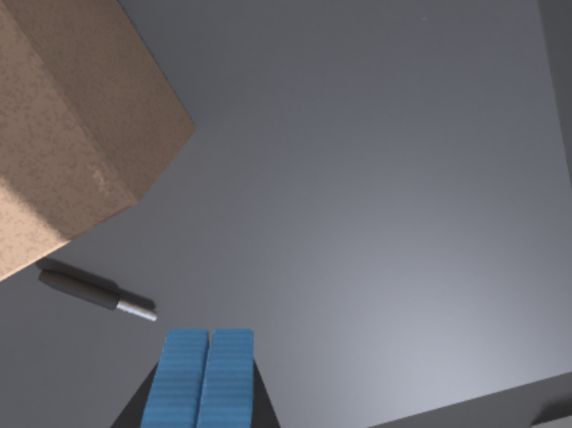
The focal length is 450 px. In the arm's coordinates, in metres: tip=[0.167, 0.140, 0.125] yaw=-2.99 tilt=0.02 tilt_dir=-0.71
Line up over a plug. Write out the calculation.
Plug: at (91, 293)
Where the gripper would land: (234, 206)
Offset right in the picture ≈ -0.060 m
Offset up in the picture ≈ -0.036 m
Picture right, in the arm's axes = (cos(yaw), sin(yaw)) = (cos(-2.99), sin(-2.99)) = (-0.989, -0.151)
Picture up, in the arm's axes = (-sin(yaw), cos(yaw)) = (0.151, -0.989)
Move = offset right × picture right + offset up × picture up = -0.060 × (-0.989, -0.151) + (-0.036) × (0.151, -0.989) = (0.054, 0.045) m
Target = tip + move = (0.167, 0.140) + (0.054, 0.045) = (0.221, 0.185) m
Length of the move = √(0.054² + 0.045²) = 0.070 m
Lined up already (within 0.02 m)? 0.070 ≥ 0.02, so no
